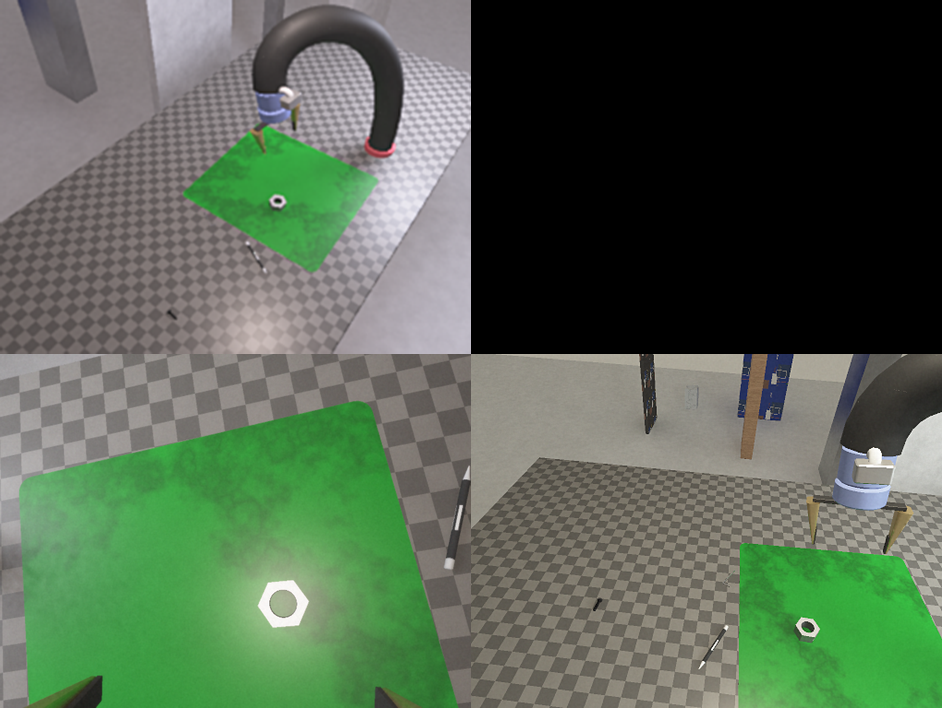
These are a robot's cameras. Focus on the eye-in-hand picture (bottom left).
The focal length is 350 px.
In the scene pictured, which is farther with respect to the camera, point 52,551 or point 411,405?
point 52,551

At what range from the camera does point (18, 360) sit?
1.527 meters

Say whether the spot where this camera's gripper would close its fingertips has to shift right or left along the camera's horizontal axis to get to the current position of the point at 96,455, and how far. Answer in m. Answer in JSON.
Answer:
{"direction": "left", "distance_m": 0.153}

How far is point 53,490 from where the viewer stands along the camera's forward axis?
38.6 centimetres

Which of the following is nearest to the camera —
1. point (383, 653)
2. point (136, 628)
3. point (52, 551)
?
point (383, 653)

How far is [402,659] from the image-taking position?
307 millimetres

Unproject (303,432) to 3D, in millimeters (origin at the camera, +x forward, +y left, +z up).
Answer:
(359, -69, 100)

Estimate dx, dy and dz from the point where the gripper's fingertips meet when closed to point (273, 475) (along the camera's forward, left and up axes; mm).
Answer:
(226, -37, 114)

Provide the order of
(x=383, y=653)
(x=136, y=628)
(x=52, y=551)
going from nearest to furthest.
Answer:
(x=383, y=653) < (x=136, y=628) < (x=52, y=551)

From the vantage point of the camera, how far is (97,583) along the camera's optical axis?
0.359 meters

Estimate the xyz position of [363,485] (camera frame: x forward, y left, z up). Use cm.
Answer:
(34.0, -12.3, 4.4)

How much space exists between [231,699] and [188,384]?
0.323 m

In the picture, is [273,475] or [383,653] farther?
[273,475]

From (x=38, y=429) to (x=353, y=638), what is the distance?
1.319 feet

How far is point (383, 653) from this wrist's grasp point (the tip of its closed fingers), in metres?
0.227

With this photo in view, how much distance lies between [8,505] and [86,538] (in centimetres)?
10.3

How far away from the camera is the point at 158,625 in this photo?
0.342m

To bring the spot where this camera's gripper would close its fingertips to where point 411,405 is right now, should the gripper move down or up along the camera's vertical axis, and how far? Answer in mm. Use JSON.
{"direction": "up", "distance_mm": 183}

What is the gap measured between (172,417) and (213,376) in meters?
0.063

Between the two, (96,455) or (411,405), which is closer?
(411,405)

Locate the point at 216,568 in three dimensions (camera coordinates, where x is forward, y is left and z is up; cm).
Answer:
(34.5, 1.8, -3.6)

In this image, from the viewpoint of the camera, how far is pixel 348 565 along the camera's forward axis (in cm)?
32.8

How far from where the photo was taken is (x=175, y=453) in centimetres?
37.4

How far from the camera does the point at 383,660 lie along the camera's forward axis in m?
0.309

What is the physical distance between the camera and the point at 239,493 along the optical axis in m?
0.356

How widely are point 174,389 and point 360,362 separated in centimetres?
19.8

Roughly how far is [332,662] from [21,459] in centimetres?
39.2
